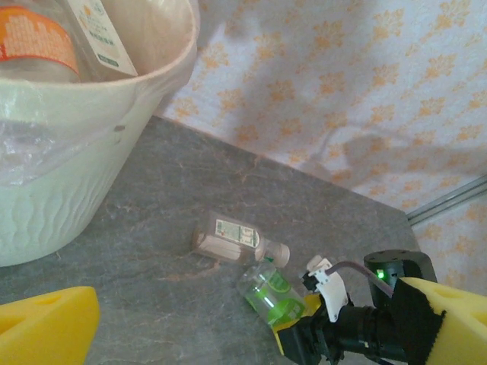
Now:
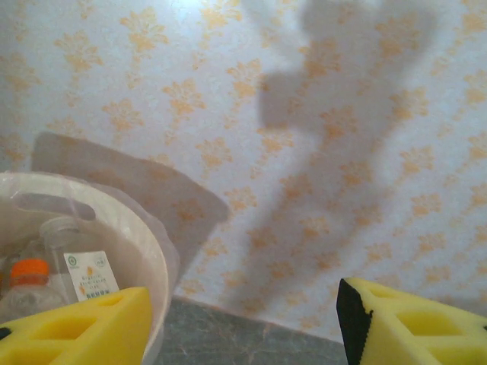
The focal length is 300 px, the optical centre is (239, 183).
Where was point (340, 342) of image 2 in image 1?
[321, 178]
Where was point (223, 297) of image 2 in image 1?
[217, 122]
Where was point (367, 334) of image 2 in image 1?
on the gripper
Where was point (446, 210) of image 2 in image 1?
[471, 25]
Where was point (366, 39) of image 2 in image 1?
out of view
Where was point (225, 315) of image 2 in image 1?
[218, 142]
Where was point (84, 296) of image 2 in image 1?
[87, 31]
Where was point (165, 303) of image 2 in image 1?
[194, 28]
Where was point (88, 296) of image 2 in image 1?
[91, 33]
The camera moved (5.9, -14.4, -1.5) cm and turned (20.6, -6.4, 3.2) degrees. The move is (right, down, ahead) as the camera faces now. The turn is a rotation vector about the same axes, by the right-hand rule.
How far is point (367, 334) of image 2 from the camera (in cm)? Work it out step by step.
Same point in image 1: it moves with the camera, so can't triangulate
Depth by eye ~ 7.1 cm
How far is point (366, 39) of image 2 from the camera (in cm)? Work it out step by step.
Same point in image 1: out of view, so can't triangulate
Depth by eye ~ 36.9 cm
